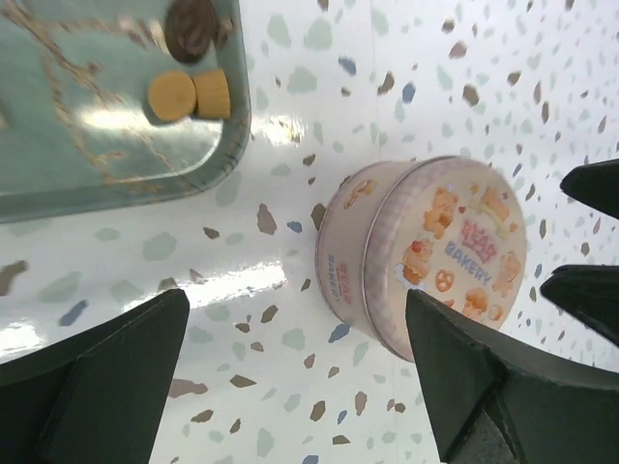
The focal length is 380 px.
[request] Does the point at x=146, y=168 fall at a range of less than 11 cm from the camera? Write 1 for yes and 0 for no.
[reply] 0
[request] which one closer to camera, the point at x=553, y=82 or the point at x=370, y=299? Answer in a sentence.
[reply] Looking at the point at x=553, y=82 and the point at x=370, y=299, what sits nearer the lens is the point at x=370, y=299.
[request] Between the point at x=83, y=269 and the point at x=311, y=192, what's closest to the camera? Answer in a sentence.
[reply] Checking the point at x=83, y=269 against the point at x=311, y=192, the one with less depth is the point at x=83, y=269.
